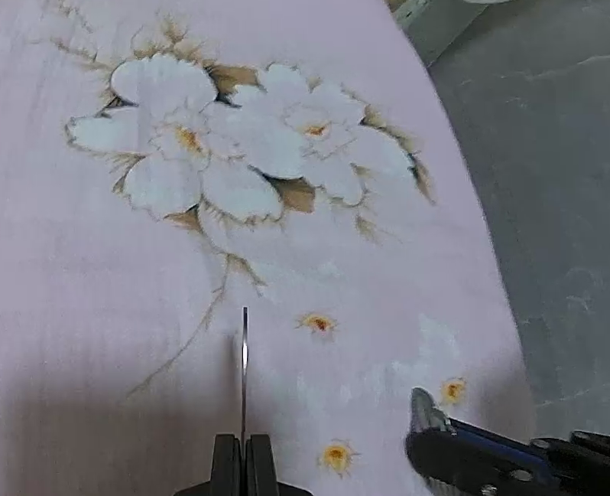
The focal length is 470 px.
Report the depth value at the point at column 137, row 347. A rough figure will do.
It's roughly 5 inches from the lens.

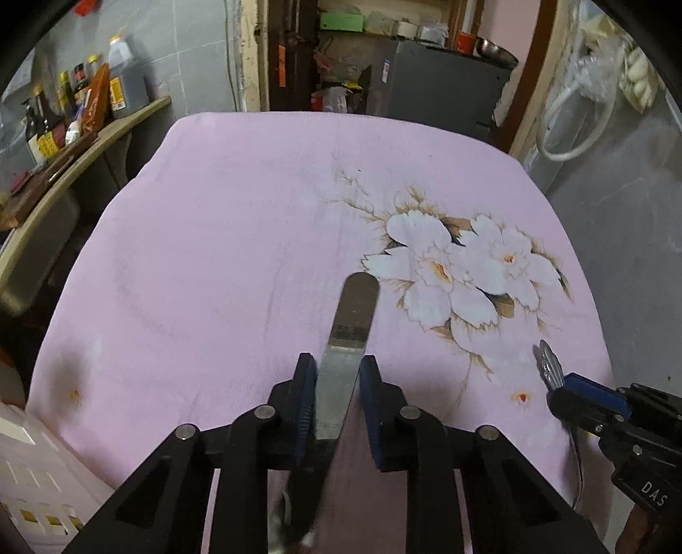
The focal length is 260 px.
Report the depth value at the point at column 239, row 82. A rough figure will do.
It's roughly 17 inches from the lens.

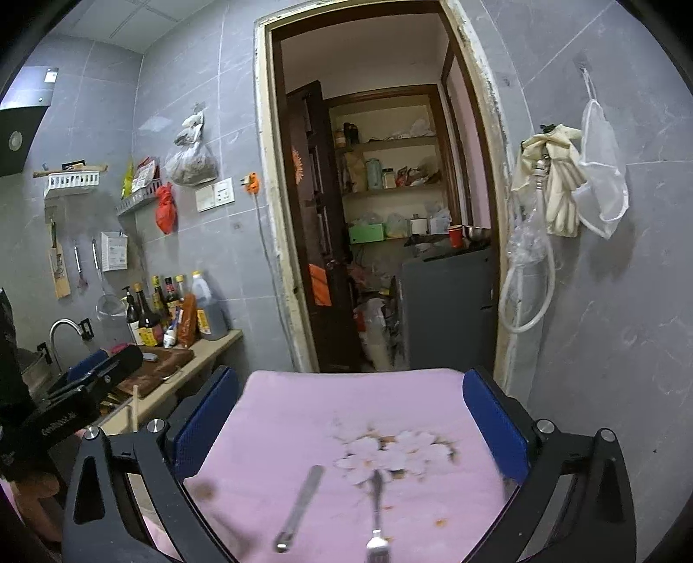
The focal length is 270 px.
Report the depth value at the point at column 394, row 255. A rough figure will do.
It's roughly 79 inches from the lens.

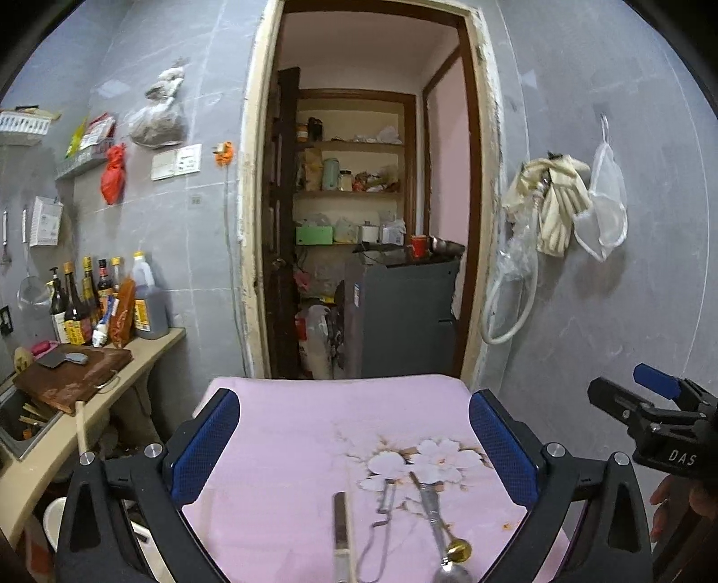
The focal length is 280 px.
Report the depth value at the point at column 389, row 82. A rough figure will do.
It's roughly 60 inches from the lens.

